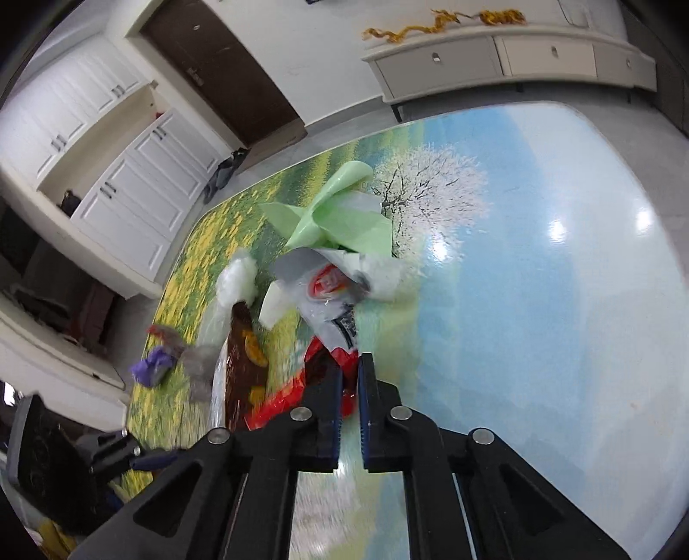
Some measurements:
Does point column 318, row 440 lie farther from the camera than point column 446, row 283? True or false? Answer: False
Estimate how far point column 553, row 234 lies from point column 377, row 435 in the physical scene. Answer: 0.142 m
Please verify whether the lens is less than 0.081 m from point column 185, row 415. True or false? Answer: False
